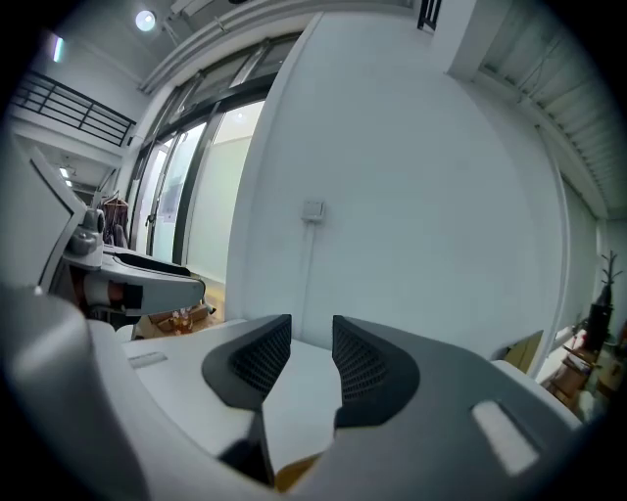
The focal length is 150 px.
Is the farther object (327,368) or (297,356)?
(297,356)

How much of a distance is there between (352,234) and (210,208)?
1.159m

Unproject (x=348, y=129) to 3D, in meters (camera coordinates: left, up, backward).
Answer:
(-0.146, 0.501, -0.529)

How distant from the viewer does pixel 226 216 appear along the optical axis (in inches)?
39.76

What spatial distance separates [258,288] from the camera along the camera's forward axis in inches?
23.01

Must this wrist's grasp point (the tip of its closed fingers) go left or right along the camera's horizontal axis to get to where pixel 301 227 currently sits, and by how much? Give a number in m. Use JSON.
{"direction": "left", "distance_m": 0.042}

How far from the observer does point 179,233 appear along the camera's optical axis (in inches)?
41.82

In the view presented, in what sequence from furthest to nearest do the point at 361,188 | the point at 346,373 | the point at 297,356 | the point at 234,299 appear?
1. the point at 234,299
2. the point at 361,188
3. the point at 297,356
4. the point at 346,373

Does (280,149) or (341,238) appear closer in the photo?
(341,238)

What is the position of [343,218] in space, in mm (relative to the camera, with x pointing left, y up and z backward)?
(-106, 101, -525)

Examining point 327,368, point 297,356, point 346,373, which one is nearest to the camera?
point 346,373

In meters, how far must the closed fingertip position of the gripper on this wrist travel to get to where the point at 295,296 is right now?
0.467

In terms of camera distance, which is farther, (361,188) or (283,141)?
(283,141)

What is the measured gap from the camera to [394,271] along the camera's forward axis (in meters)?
0.471

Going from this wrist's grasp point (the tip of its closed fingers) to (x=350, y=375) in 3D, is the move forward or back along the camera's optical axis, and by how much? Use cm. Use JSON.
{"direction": "back", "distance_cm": 3.5}

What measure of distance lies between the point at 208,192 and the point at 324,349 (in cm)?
139.7

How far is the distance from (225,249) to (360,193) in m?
0.988

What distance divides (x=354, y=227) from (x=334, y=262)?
0.144 m

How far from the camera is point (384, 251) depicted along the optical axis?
1.594 ft

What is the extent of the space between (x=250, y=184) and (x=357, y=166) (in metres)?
0.450

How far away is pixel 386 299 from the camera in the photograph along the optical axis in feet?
1.523

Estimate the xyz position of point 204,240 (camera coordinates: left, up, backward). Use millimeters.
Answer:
(911, 52, -1066)

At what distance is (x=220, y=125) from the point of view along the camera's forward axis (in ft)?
3.635

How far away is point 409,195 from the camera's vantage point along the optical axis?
47.4 cm

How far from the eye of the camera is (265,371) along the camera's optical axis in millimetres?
69

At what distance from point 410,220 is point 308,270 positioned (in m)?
0.417

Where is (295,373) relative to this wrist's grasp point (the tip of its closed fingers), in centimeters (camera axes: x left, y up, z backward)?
(4.5, -30.1, -23.1)
